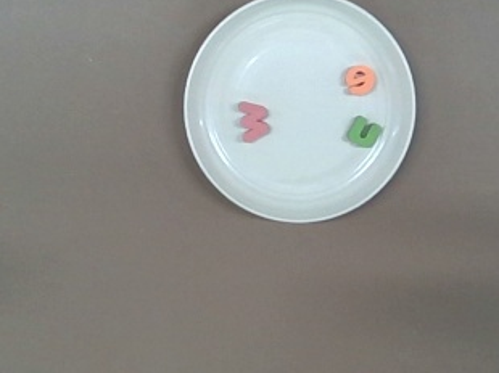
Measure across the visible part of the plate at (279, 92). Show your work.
Real size ≈ 19.8 cm
Edge pixels: (184, 107), (414, 107)
Size in pixels = 414 - 184 = 230 px
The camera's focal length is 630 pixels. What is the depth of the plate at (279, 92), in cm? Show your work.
Depth = focal length * real size / size in pixels = 630 * 19.8 / 230 = 54.2 cm
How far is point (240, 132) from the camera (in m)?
0.555
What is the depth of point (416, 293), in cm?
58.8
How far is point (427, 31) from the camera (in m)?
0.548
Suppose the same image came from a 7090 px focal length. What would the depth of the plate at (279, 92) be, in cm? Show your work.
Depth = focal length * real size / size in pixels = 7090 * 19.8 / 230 = 610.4 cm
